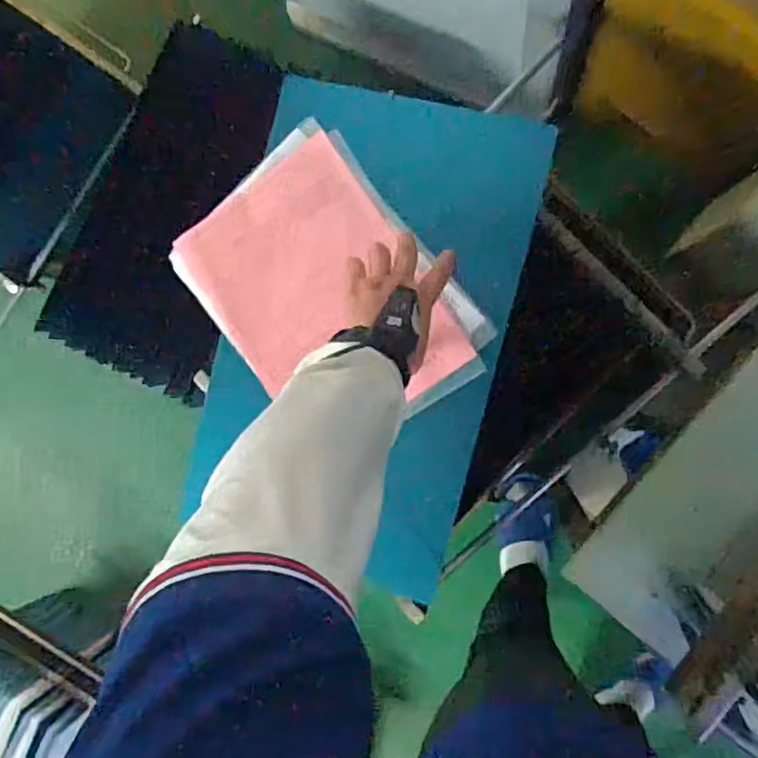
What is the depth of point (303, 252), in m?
0.71
